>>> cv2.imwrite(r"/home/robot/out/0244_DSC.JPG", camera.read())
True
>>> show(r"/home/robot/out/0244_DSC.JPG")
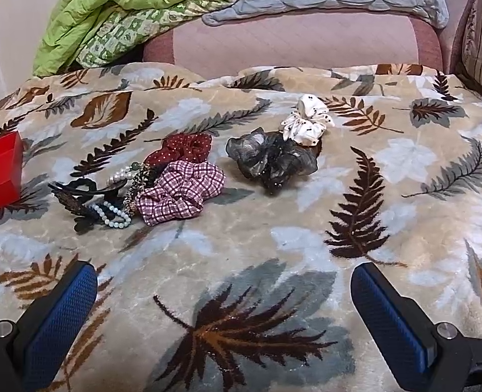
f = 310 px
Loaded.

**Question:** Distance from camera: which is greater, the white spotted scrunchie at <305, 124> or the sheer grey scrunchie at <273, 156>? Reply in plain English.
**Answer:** The white spotted scrunchie is the more distant one.

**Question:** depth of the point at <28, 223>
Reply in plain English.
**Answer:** 32.3 cm from the camera.

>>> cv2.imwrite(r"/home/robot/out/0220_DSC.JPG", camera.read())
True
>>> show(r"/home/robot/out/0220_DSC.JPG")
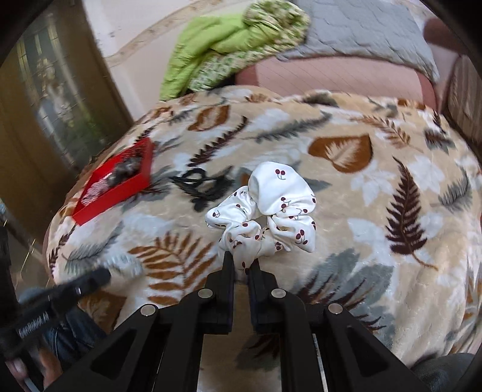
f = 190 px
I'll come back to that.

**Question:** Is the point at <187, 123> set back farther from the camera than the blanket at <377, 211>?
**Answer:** Yes.

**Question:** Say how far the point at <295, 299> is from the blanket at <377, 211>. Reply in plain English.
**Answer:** roughly 19.8 cm

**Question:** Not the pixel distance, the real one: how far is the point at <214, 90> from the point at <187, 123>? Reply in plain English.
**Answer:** I'd say 19.2 cm.

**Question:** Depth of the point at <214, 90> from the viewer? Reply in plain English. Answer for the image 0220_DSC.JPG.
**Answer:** It's roughly 59.2 cm from the lens.

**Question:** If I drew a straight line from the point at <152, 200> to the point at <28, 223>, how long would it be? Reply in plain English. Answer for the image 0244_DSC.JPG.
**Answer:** It's about 18.1 cm.

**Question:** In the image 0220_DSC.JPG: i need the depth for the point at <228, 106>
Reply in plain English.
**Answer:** It's 47.1 cm away.

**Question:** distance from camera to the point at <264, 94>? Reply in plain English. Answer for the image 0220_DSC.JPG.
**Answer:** I'd say 50.3 cm.

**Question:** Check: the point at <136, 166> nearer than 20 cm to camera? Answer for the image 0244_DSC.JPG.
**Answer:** No.

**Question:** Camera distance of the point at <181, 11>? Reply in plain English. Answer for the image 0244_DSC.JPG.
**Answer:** Its depth is about 64.2 cm.

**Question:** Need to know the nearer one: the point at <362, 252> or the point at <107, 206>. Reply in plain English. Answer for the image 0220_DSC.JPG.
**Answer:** the point at <362, 252>

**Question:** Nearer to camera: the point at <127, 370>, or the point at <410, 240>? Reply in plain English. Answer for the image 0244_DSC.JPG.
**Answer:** The closer one is the point at <127, 370>.

